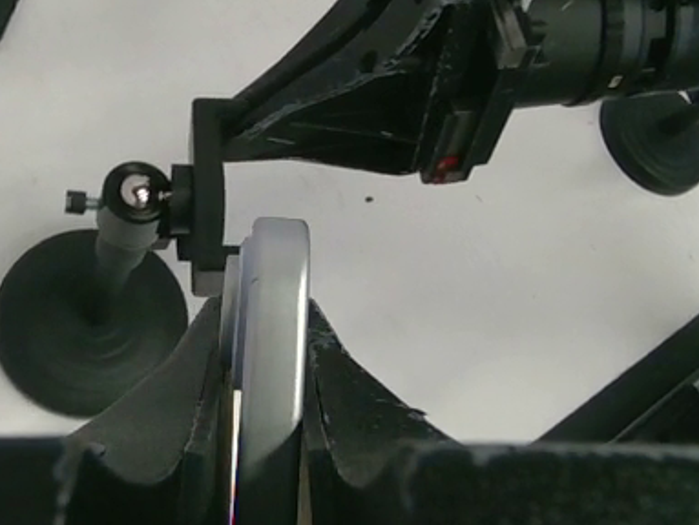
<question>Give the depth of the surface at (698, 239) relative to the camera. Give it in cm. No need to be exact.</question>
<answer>65 centimetres.</answer>
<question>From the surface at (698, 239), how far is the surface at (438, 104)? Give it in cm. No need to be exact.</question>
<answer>48 centimetres.</answer>
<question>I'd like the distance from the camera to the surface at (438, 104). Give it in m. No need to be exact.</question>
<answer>0.25 metres.</answer>
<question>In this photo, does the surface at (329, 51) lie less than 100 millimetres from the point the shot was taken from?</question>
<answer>No.</answer>
